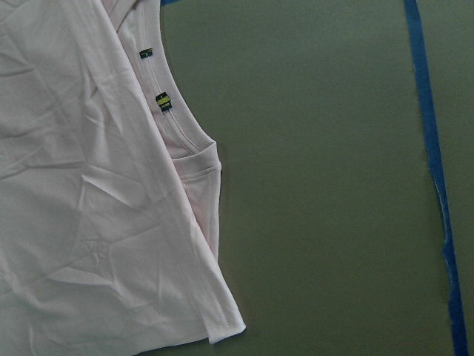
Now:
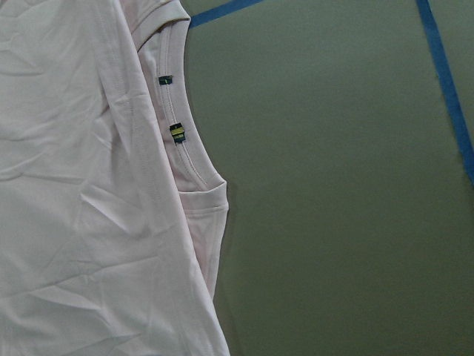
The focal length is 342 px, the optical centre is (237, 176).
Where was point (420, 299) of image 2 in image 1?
[368, 290]
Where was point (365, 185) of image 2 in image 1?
[329, 173]
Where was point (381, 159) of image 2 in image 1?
[347, 149]
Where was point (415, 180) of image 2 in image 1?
[378, 173]
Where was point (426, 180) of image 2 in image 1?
[389, 174]
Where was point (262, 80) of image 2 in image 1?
[241, 59]
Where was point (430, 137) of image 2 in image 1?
[398, 132]
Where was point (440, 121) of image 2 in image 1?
[410, 116]
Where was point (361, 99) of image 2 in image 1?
[335, 87]
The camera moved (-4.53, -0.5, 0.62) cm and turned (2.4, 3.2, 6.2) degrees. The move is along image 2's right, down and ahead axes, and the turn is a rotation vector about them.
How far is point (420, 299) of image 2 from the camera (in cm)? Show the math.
In image 1: (368, 290)
Lens distortion: small
Corrected for the turn = (368, 290) rotated by (-2.4, -3.2, -6.2) degrees = (360, 290)
Shift in x = 360 − 420 = -60 px
Pixels from centre = 360 − 237 = 123 px
Depth = (focal length × move right − pixels from centre × move ahead) / shift = (342 × (-4.53) − 123 × 0.62) / (-60) = (-1549.26 − 76.26) / (-60) = -1625.52 / (-60) = 27.1 cm
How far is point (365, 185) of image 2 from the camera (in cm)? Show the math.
In image 1: (329, 173)
Lens distortion: small
Corrected for the turn = (329, 173) rotated by (-2.4, -3.2, -6.2) degrees = (309, 178)
Shift in x = 309 − 365 = -56 px
Pixels from centre = 309 − 237 = 72 px
Depth = (focal length × move right − pixels from centre × move ahead) / shift = (342 × (-4.53) − 72 × 0.62) / (-56) = (-1549.26 − 44.64) / (-56) = -1593.9 / (-56) = 28.5 cm
